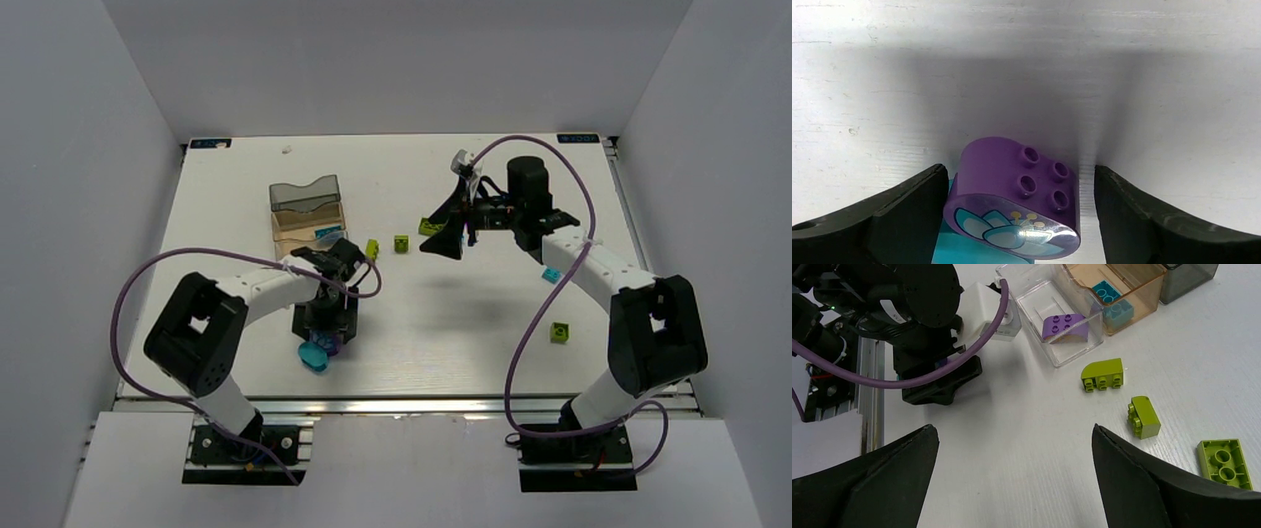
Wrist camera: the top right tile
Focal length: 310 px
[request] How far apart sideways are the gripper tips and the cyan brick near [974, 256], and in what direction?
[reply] Should be 2.2 centimetres left.
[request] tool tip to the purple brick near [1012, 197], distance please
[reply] About 3.5 centimetres from the purple brick near [1012, 197].
